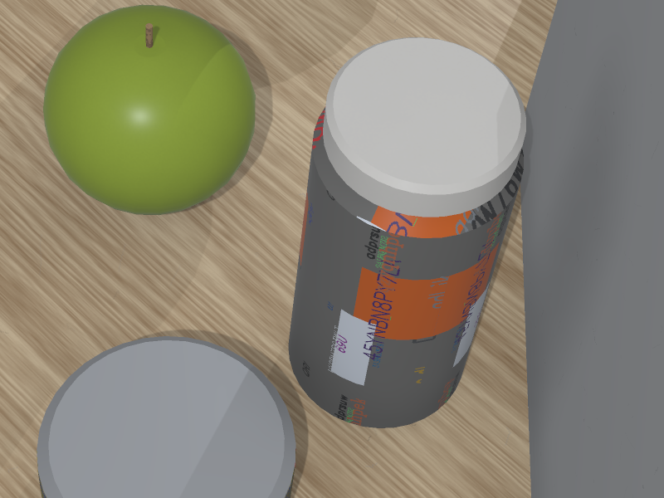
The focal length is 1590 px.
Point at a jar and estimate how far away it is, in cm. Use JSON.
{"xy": [402, 227], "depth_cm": 46.4}
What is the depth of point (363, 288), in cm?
49.3
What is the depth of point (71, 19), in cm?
66.6
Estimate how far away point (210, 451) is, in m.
0.52
